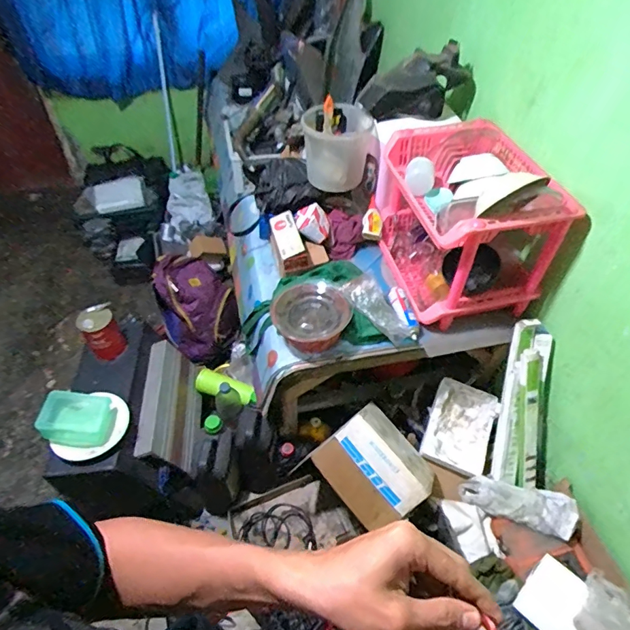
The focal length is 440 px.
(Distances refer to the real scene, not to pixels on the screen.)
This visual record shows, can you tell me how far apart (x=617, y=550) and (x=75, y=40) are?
2.776 meters

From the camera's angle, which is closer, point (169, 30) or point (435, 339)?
point (435, 339)

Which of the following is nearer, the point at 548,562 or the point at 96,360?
the point at 548,562

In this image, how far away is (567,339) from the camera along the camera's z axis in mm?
1115

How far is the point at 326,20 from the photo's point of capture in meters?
1.899

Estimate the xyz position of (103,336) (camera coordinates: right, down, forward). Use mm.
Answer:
(-667, 68, 1379)

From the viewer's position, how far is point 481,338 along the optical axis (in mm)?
1211

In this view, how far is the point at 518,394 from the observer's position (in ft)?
3.833

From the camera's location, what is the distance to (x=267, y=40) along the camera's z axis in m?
2.004

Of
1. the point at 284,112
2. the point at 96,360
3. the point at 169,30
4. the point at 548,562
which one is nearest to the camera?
the point at 548,562

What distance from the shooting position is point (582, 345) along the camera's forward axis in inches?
42.33

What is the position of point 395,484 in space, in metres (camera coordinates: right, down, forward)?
(0.210, 0.443, 1.138)

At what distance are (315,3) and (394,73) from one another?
3.225ft

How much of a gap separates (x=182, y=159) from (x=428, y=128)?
1.931 m

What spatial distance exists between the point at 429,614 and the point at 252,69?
7.089 feet

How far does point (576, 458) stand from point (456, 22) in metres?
1.318

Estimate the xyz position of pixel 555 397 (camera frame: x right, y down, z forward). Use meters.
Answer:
(0.655, 0.225, 1.189)

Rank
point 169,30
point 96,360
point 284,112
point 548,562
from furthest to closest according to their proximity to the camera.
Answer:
point 169,30, point 284,112, point 96,360, point 548,562

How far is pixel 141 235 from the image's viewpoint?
2.288m

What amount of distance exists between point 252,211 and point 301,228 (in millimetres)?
241

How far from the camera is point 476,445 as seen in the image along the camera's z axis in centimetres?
129.1

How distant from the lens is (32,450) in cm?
161.5

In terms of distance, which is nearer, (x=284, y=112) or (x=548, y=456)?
(x=548, y=456)
